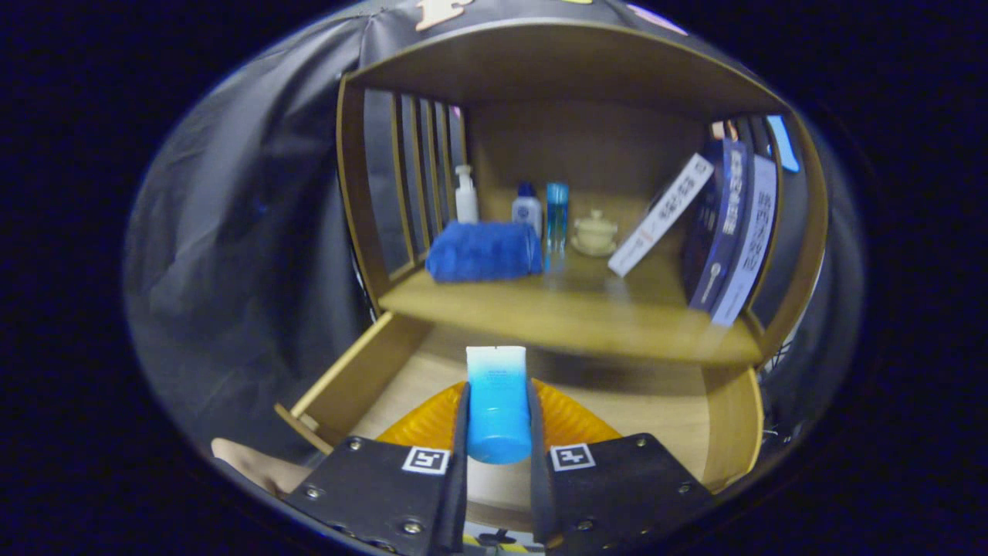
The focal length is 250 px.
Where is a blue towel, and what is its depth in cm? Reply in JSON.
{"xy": [482, 252], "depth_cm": 33.8}
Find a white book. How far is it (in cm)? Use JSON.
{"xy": [698, 171], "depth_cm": 21.8}
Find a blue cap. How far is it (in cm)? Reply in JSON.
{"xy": [557, 190], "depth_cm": 39.5}
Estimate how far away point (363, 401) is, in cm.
28.2
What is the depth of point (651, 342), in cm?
23.4
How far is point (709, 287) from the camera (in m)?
0.248
